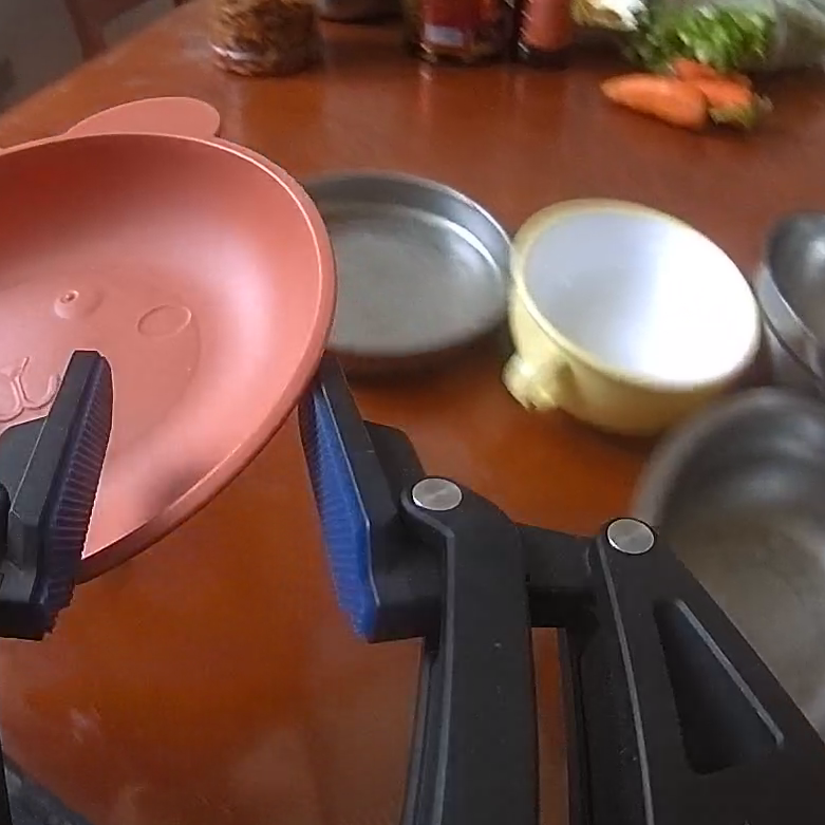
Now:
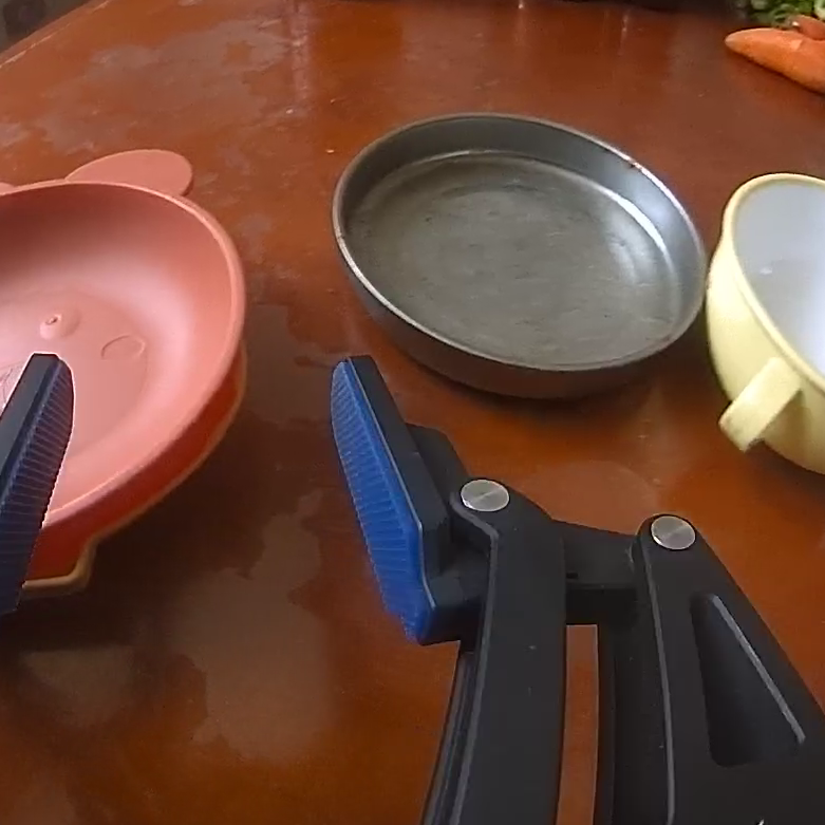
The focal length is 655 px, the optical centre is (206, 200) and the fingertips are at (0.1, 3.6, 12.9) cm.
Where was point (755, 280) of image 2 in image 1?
[542, 287]
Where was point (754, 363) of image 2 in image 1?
[532, 347]
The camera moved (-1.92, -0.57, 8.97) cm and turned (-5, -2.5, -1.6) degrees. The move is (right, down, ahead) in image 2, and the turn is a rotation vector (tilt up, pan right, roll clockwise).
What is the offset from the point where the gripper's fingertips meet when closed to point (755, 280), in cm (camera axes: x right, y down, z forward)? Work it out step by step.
Match in image 1: (542, 287)
Lens distortion: too large to triangulate
Estimated depth ≈ 16.5 cm
Right of the camera ≈ 19.0 cm
Down from the camera ≈ 2.8 cm
Offset = (right, down, depth) - fingertips = (19.0, 2.8, 16.5) - (0.1, 3.6, 12.9) = (18.9, -0.8, 3.6) cm
Would closing now pinch that exact spot? no
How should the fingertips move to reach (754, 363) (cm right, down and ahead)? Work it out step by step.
Match in image 1: (532, 347)
Lens distortion: too large to triangulate
Estimated depth ≈ 12.7 cm
Right of the camera ≈ 15.0 cm
Down from the camera ≈ 4.5 cm
Offset = (right, down, depth) - fingertips = (15.0, 4.5, 12.7) - (0.1, 3.6, 12.9) = (14.9, 0.9, -0.2) cm
Would closing now pinch that exact spot? no
